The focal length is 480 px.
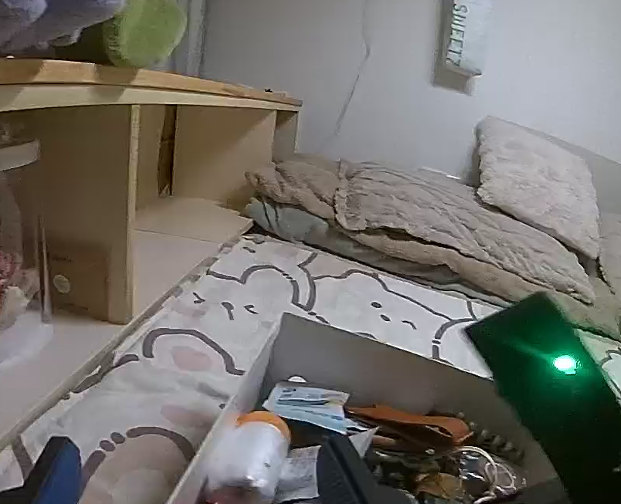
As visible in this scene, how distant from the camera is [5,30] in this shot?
0.204 meters

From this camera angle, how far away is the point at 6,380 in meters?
0.360

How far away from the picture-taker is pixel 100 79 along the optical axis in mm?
359

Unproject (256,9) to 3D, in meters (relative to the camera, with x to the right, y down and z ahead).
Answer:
(-0.128, -0.771, 1.362)

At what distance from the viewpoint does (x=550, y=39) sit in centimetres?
125.0

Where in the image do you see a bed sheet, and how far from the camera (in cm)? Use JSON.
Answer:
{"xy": [201, 336], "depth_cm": 55.0}

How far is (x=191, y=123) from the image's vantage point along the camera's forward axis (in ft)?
3.712

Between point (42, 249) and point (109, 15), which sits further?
point (42, 249)

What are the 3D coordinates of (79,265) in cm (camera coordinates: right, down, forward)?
(-25.4, 1.0, 48.1)

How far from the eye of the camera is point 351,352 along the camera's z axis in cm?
42.2

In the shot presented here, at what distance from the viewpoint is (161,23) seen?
0.392 m

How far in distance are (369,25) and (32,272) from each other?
124.5 cm

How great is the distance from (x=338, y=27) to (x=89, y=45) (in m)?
1.160

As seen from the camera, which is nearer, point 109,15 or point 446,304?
point 109,15

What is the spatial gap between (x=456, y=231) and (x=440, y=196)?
0.103 m

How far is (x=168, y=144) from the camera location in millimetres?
1142

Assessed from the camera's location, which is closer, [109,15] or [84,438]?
[109,15]

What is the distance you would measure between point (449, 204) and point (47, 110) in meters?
0.883
